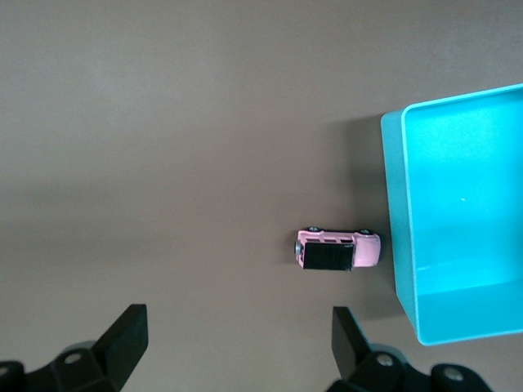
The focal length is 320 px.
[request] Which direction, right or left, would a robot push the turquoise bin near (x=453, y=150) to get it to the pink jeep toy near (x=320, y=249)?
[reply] Left
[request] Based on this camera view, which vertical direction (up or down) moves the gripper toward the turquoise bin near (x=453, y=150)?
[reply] Up
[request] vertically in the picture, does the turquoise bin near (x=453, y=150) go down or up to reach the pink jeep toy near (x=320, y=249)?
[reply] Down
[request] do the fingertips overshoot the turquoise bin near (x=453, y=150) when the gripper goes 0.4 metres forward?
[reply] Yes
